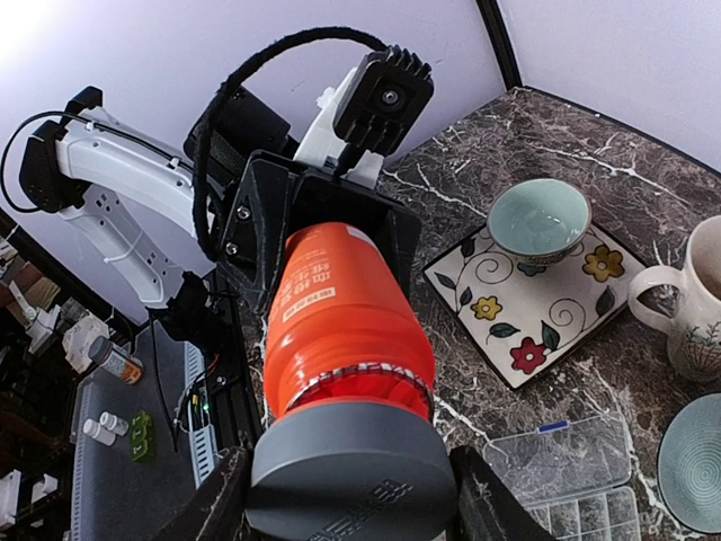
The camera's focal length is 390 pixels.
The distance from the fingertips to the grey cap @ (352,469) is 25 mm.
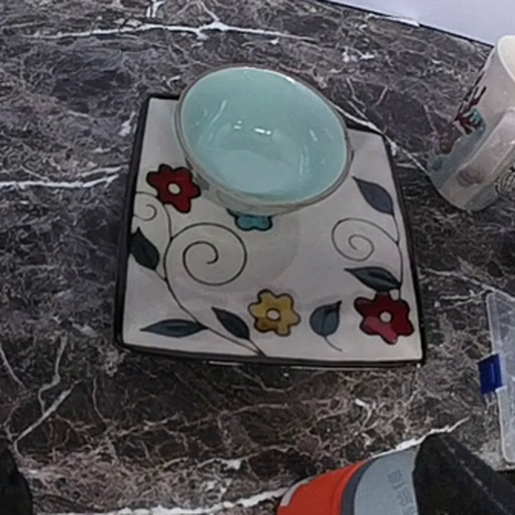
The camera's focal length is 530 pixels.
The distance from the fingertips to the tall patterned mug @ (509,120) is 324 mm.
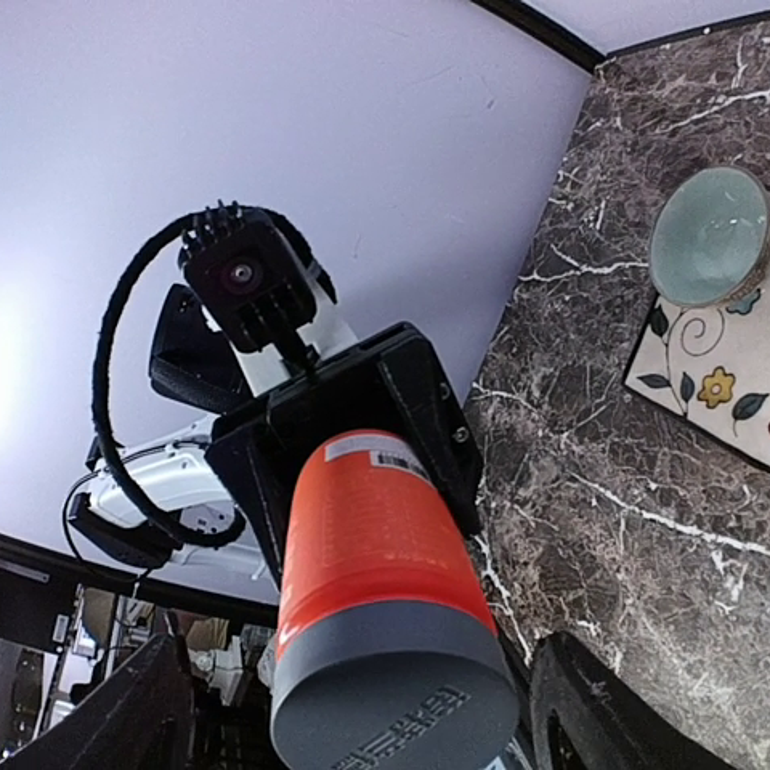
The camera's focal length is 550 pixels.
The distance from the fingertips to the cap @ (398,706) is 12 mm.
